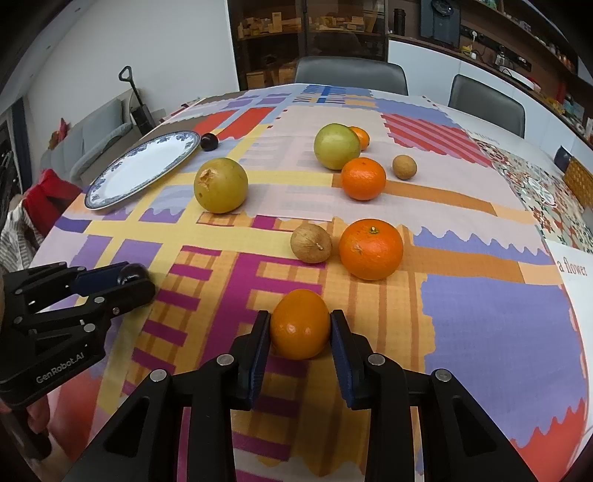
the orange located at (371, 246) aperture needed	1.6 inches
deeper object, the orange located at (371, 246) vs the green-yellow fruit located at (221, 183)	The green-yellow fruit
